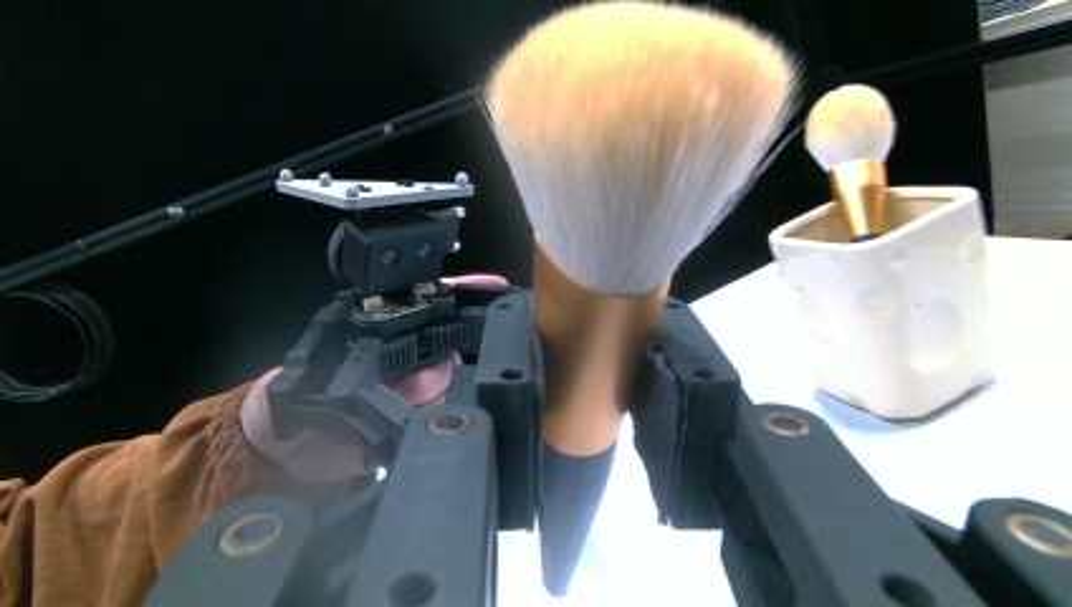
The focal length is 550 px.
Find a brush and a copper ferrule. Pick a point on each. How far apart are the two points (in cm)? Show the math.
Brush: at (850, 127), depth ≈ 31.9 cm
Copper ferrule: at (858, 178), depth ≈ 32.0 cm
Difference in the image plane ≈ 3.0 cm
Depth difference = 32.0 − 31.9 = 0.1 cm
Straight-line distance = √(difference in the image plane² + depth difference²) = √(3.0² + 0.1²) = 3.0 cm
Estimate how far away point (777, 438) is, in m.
0.07
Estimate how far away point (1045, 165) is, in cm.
125.6
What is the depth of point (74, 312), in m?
1.01
